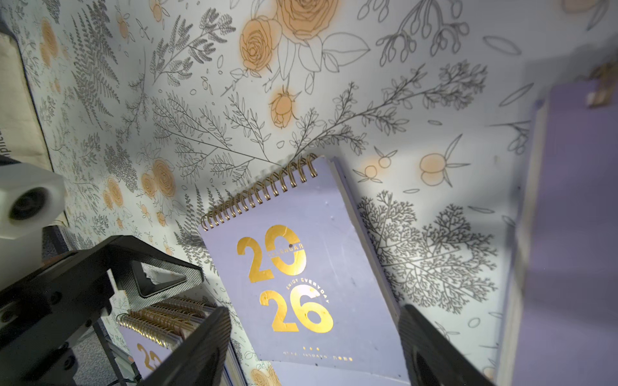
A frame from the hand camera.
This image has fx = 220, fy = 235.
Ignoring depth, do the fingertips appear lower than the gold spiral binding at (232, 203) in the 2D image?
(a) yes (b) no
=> a
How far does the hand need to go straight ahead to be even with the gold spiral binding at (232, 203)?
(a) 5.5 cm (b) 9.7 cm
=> b
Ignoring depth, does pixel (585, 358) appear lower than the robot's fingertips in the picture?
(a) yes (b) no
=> a
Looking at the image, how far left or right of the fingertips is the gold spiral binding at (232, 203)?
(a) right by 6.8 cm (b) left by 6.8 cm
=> b
